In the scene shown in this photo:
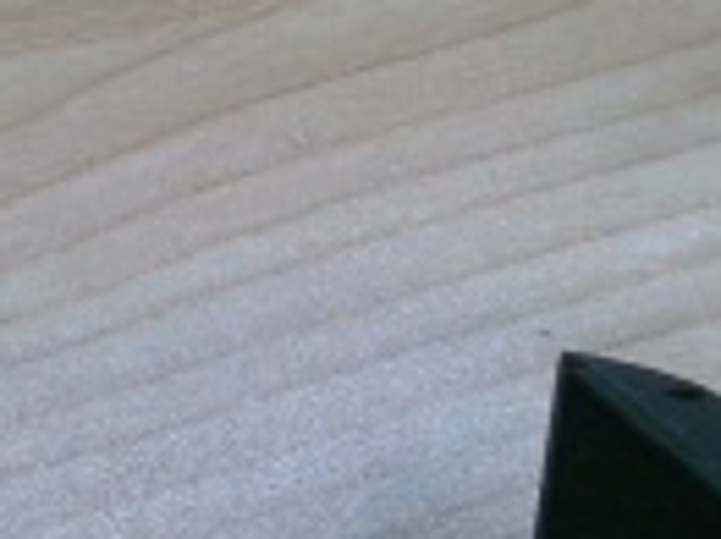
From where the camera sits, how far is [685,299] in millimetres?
140

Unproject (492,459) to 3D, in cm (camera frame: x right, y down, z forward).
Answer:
(1.2, 1.9, 12.3)

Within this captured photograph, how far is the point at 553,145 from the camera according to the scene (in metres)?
0.149

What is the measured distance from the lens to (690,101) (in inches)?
6.21

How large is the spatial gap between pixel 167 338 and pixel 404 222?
0.102 ft

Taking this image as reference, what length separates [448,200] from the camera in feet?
0.462

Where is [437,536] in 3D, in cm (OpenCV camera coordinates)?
(0.7, 2.6, 11.7)

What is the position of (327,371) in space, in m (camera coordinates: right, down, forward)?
(-0.004, 0.011, 0.125)

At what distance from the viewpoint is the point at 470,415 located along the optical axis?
0.413 feet

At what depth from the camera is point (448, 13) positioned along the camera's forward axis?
0.519 feet

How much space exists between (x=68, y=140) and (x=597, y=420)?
0.232 ft

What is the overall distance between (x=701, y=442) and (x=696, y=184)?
73 millimetres

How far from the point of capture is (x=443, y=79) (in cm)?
15.1

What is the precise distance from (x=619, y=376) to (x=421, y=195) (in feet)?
0.172

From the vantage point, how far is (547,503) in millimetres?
99

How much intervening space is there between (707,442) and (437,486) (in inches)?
1.65

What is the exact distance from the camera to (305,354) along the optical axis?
0.411 ft

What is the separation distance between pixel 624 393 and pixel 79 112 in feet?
0.243
